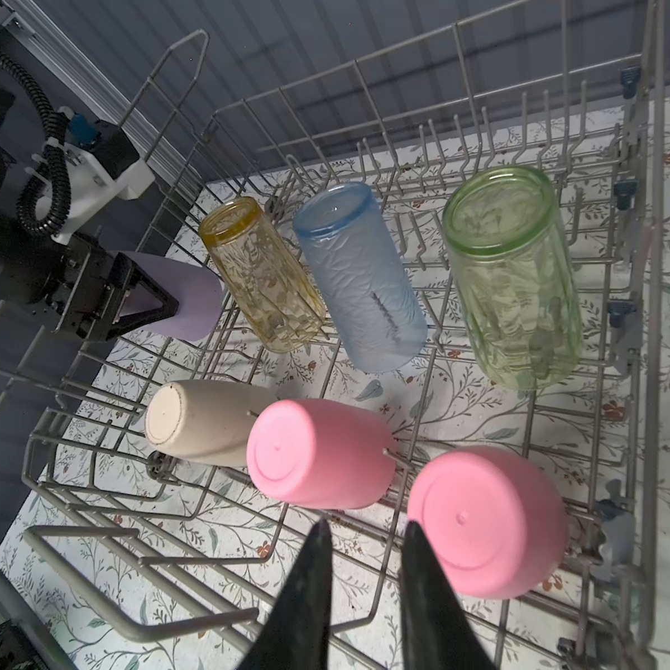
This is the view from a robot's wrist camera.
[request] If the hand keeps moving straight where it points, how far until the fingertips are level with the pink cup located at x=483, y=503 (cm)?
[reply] 5.9
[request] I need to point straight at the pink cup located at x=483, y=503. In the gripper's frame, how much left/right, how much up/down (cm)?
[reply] 5.2 to the right and 5.7 down
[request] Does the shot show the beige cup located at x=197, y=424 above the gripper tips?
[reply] yes
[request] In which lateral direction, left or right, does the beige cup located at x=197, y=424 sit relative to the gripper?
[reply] left
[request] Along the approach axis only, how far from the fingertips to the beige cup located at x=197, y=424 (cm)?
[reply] 17.4
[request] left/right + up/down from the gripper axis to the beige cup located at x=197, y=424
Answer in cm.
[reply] 13.9 to the left and 11.1 down
